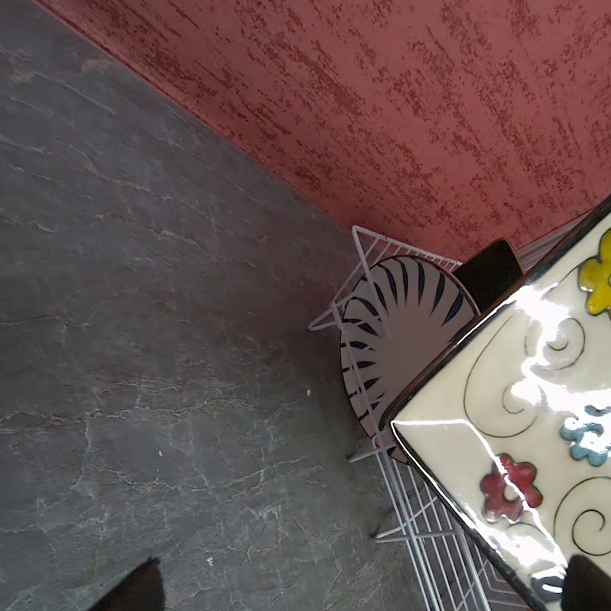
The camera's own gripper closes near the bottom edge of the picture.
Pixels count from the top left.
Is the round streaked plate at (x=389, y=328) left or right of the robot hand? right
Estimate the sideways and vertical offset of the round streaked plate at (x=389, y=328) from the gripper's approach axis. right by 3.3 cm, down by 8.8 cm
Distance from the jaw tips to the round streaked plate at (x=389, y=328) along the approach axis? about 33.7 cm
